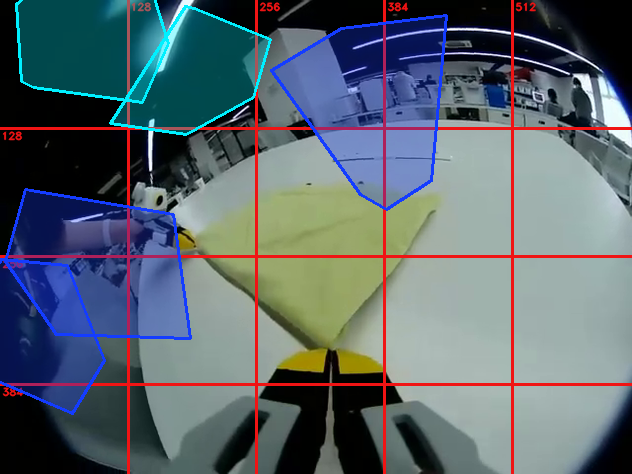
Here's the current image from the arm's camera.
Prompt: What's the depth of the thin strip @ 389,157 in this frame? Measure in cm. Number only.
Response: 40.1

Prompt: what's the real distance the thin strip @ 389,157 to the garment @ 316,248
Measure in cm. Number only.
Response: 31.5

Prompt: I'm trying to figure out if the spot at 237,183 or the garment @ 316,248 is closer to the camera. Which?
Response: garment @ 316,248

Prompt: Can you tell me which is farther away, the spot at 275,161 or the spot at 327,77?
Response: spot at 327,77

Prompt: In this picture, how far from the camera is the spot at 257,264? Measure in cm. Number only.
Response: 22.1

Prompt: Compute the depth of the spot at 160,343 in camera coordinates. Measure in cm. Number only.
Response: 17.6

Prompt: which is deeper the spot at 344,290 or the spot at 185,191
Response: spot at 185,191

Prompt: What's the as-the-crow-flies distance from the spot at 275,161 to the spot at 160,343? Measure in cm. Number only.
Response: 81.8

